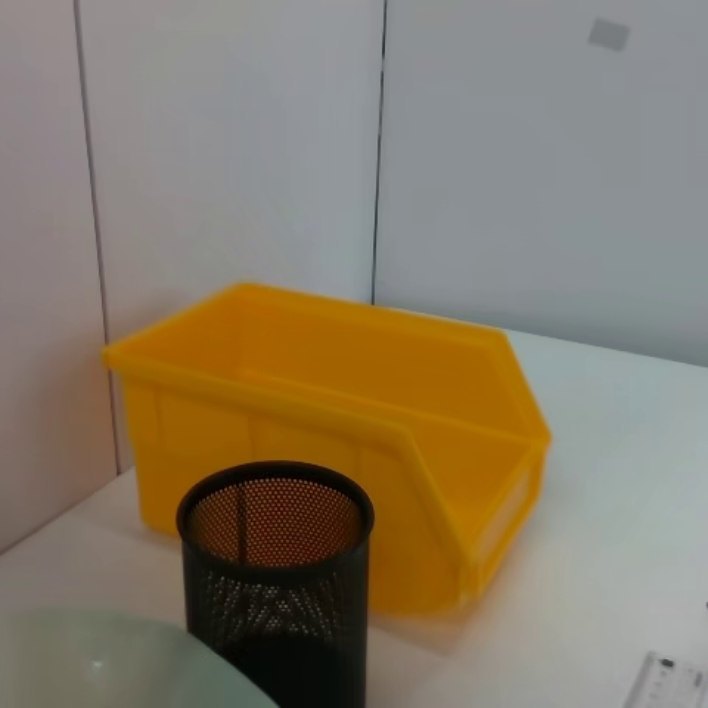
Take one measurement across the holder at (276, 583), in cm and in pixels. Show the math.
Physical size ≈ 7.5 cm
Edges: (183, 579), (367, 588)
Size in pixels = √((367 - 183)² + (588 - 579)²) = 184 px
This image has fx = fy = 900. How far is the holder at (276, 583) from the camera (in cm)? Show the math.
Distance = focal length × physical size / size in pixels = 900 × 7.5 / 184 = 36.7 cm
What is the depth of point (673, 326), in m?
0.803
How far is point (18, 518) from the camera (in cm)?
51.3
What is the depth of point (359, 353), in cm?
55.2
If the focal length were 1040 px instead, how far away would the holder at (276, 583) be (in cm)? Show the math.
Distance = focal length × physical size / size in pixels = 1040 × 7.5 / 184 = 42.4 cm
